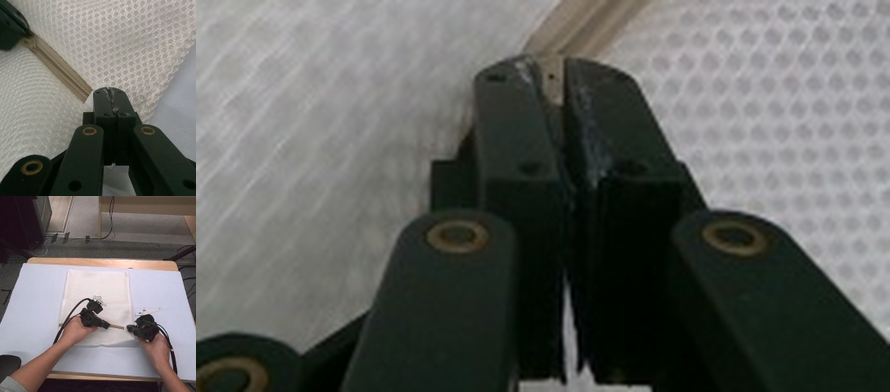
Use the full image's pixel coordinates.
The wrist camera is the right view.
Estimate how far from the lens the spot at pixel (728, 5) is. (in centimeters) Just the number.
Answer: 12.4
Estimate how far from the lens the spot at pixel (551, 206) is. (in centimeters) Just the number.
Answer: 7.8
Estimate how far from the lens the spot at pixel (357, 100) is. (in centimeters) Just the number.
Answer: 9.5
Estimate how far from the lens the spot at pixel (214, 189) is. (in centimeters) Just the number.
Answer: 8.5
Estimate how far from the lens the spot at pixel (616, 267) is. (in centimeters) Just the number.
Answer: 7.8
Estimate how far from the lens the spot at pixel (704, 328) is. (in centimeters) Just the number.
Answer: 6.4
